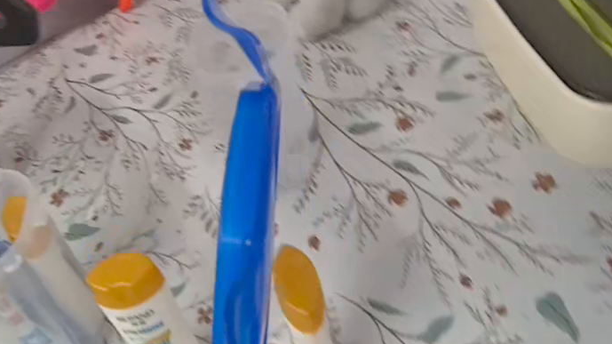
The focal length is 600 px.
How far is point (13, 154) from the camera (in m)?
0.620
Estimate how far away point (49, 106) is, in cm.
66.2
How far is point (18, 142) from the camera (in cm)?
63.0
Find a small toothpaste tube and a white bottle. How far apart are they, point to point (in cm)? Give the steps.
Small toothpaste tube: at (294, 272), depth: about 31.3 cm
White bottle: at (134, 298), depth: about 34.0 cm
Difference in the image plane: about 9.1 cm
Depth difference = 34.0 - 31.3 = 2.7 cm
Total distance = sqrt(difference in the image plane^2 + depth difference^2) = sqrt(9.1^2 + 2.7^2) = 9.5 cm
